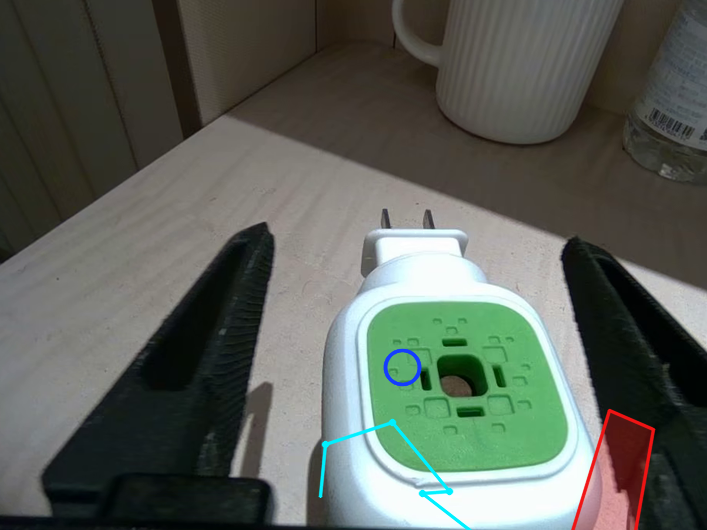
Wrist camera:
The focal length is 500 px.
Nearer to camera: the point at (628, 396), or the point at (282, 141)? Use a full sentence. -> Comparing the point at (628, 396) with the point at (282, 141), the nearer to the camera is the point at (628, 396).
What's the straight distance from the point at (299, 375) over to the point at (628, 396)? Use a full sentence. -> Measured point to point, the point at (299, 375) and the point at (628, 396) are 11.9 centimetres apart.
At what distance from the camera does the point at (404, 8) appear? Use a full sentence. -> The camera is separated from the point at (404, 8) by 30.8 centimetres.
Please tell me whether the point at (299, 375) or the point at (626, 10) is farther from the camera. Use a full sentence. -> Ranking the point at (299, 375) and the point at (626, 10) by depth, the farther comes out as the point at (626, 10).
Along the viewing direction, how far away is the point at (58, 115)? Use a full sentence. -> The point at (58, 115) has a depth from the camera of 73.5 centimetres.
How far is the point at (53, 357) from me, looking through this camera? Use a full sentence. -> Measured from the camera, the point at (53, 357) is 18.4 centimetres away.
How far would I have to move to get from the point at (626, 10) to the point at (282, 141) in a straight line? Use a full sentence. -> From the point at (626, 10) to the point at (282, 141) it is 22.4 centimetres.
